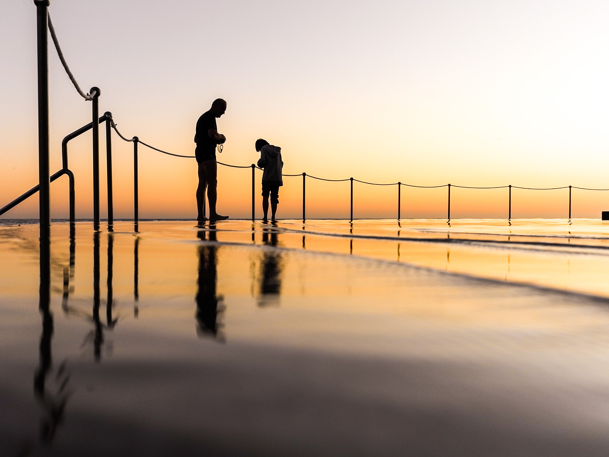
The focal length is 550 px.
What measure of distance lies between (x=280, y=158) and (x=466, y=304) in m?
7.51

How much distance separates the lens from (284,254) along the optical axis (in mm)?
2448

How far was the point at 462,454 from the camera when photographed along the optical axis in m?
0.44

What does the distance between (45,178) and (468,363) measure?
4.19 meters

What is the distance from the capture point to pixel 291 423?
0.49 meters

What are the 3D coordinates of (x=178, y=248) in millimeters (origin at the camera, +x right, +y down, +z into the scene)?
(-605, 98, 2679)

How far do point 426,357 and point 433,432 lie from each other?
252 millimetres

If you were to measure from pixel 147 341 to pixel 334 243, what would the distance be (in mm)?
2585

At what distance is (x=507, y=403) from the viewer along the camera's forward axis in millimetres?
553

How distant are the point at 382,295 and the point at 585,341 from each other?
53 centimetres

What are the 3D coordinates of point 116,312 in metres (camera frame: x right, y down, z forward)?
(-0.35, 0.16, 1.05)

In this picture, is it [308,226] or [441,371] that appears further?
[308,226]

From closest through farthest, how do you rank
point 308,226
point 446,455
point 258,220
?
point 446,455, point 308,226, point 258,220

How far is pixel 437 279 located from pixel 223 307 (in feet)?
2.48

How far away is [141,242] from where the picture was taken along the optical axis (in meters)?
3.16

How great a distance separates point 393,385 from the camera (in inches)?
23.9

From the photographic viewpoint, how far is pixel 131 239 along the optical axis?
3.48 m

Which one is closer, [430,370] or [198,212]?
[430,370]

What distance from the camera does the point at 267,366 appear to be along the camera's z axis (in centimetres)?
67

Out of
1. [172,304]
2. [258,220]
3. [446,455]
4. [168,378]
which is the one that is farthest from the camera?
[258,220]

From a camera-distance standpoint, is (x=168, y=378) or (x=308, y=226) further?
(x=308, y=226)

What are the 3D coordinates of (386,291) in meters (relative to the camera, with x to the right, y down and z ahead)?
(0.20, 0.16, 1.37)

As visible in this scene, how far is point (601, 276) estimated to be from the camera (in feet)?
5.68
